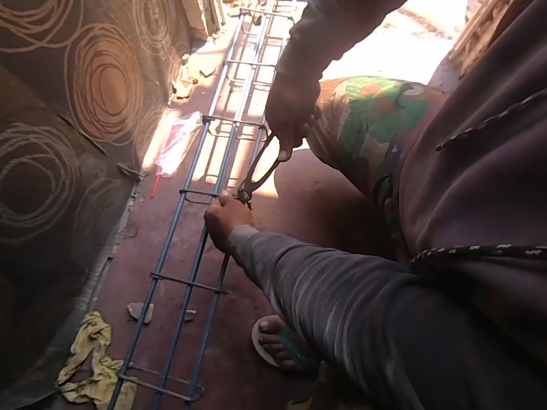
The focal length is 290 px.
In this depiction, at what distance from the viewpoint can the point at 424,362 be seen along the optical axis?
18.4 cm

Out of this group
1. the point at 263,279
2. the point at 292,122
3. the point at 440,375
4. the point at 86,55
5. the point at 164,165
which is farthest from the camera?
the point at 164,165

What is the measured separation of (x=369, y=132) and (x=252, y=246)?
0.949 ft

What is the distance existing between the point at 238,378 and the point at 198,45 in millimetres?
1015

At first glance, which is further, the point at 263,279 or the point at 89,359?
the point at 89,359

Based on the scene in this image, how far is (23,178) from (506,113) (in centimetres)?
66.1

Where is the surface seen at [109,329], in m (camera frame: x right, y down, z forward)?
(-0.399, 0.303, 0.700)

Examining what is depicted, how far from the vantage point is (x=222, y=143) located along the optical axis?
85.6cm

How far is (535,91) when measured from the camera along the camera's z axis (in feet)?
0.598

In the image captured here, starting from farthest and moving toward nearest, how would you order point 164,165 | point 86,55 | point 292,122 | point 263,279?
point 164,165
point 86,55
point 292,122
point 263,279

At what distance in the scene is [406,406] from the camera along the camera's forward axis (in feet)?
0.604

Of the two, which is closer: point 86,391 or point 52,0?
point 52,0

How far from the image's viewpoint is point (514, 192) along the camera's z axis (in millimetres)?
183

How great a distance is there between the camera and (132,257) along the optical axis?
0.759 meters

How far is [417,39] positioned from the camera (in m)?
1.018

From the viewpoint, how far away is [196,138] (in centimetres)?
85.9

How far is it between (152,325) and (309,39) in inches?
27.44

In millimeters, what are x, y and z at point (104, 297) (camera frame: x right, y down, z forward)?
(-429, 235, 730)

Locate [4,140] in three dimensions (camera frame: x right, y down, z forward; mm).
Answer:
(-419, -100, 448)

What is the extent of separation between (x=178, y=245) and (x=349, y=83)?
57.4 centimetres

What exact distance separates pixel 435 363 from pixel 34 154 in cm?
63.8

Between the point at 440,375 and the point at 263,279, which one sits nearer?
the point at 440,375

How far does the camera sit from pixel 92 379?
2.150 ft
